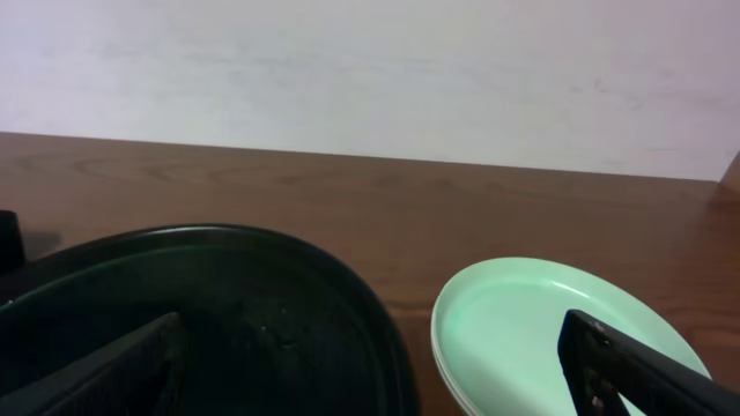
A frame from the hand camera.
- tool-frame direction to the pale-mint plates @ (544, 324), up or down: down
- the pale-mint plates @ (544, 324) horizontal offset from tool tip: right by 5.8 inches
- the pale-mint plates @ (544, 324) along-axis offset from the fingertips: 6.8 inches
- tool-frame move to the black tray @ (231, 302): left by 4.6 inches / down by 5.4 inches / forward by 7.3 inches
